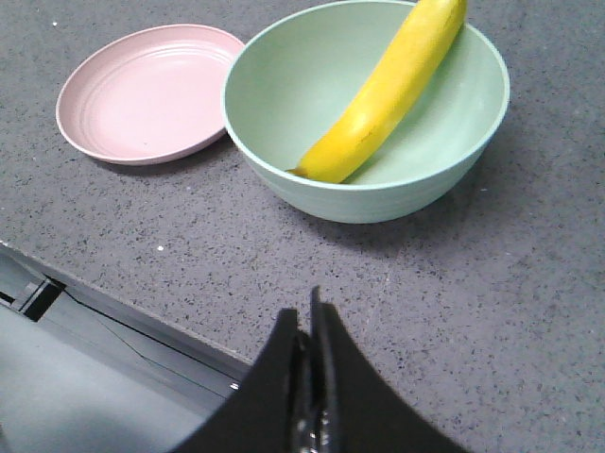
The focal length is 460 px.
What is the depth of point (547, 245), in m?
0.342
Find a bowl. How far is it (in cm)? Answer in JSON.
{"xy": [299, 73], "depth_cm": 40.2}
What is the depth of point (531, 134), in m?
0.405
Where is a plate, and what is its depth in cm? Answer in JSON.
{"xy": [139, 104], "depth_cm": 47.9}
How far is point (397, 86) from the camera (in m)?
0.352
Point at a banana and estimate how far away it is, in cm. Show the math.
Position in the image: (423, 40)
Endpoints: (367, 78), (409, 109)
Span in pixels = sqrt((409 - 367)^2 + (109 - 78)^2) = 52 px
Real span ≈ 4.0 cm
Distance = focal length * real span / span in pixels = 460 * 4.0 / 52 = 35.4 cm
